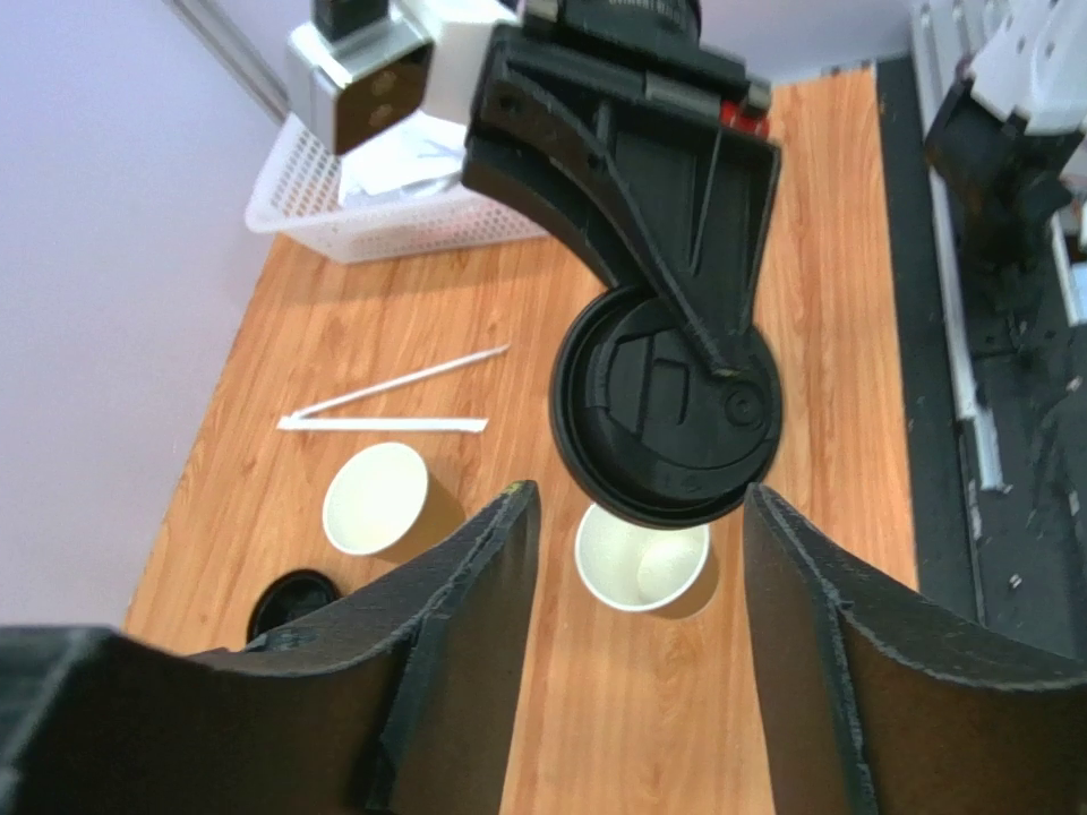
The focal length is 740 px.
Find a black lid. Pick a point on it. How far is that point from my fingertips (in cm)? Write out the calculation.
Where the fingertips would meet: pixel (641, 508), depth ≈ 14.9 cm
Black lid: pixel (667, 431), depth ≈ 25.4 cm
Forward = object depth - fingertip depth = 25.4 - 14.9 = 10.5 cm
Right of the fingertips ≈ 0.8 cm
Down from the fingertips ≈ -1.3 cm
Total distance = √(forward² + right² + down²) = √(10.5² + 0.8² + (-1.3)²) = 10.6 cm
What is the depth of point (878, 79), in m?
0.712
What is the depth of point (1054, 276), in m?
0.549
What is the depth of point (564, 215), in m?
0.265
